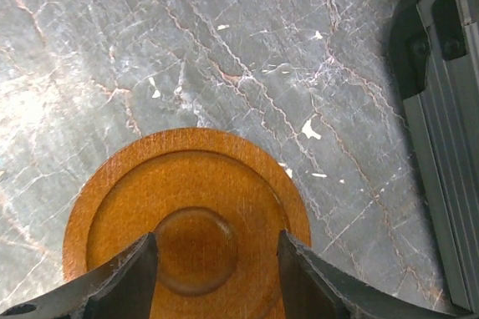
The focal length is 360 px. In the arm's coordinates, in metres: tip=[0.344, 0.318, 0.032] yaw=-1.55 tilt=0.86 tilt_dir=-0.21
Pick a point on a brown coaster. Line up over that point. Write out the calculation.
Brown coaster: pixel (191, 186)
Where the gripper would land: (208, 235)
Gap right in the image ~ -0.009 m
Gap up in the image ~ 0.022 m
Image right, in the arm's axes = (cos(yaw), sin(yaw)) = (cos(-1.55), sin(-1.55)) = (0.021, -1.000)
Image up, in the arm's axes = (-sin(yaw), cos(yaw)) = (1.000, 0.021)
Move = gap right * image right + gap up * image up = -0.009 * (0.021, -1.000) + 0.022 * (1.000, 0.021) = (0.022, 0.009) m
Target = tip + move = (0.344, 0.318) + (0.022, 0.009) = (0.366, 0.327) m
Length of the move = sqrt(0.022**2 + 0.009**2) = 0.024 m
Lined up before moving (within 0.02 m)? 0.024 >= 0.02, so no
